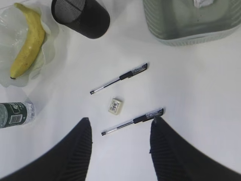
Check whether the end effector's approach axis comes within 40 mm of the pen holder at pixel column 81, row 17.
No
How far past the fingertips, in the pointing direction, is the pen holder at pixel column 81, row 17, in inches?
10.6 in
